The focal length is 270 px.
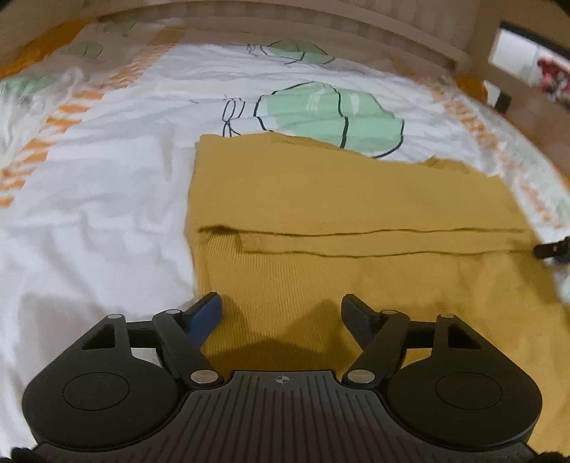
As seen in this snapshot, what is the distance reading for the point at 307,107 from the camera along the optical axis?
36.0 cm

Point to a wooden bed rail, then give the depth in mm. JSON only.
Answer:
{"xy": [320, 25], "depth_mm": 827}

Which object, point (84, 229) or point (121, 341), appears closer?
point (121, 341)

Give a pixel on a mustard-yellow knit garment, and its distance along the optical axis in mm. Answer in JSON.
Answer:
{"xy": [338, 199], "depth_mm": 216}

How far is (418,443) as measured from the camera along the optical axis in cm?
3.6

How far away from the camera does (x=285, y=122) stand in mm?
322

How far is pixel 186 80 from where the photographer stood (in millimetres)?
381

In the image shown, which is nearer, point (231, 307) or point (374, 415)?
point (374, 415)

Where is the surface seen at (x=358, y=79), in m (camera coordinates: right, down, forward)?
(0.169, -0.349, 0.489)

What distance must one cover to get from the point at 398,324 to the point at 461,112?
0.74m

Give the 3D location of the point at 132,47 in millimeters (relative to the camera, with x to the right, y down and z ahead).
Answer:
(-435, -558, 532)

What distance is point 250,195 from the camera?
0.664 feet

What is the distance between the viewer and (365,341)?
10.2 centimetres

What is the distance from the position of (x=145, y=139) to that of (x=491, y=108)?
4.251 ft

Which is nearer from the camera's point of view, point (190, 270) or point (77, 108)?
point (190, 270)

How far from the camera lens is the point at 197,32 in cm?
67.2

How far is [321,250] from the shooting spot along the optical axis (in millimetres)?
178

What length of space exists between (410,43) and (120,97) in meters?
1.21

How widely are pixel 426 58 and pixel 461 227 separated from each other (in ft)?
3.99
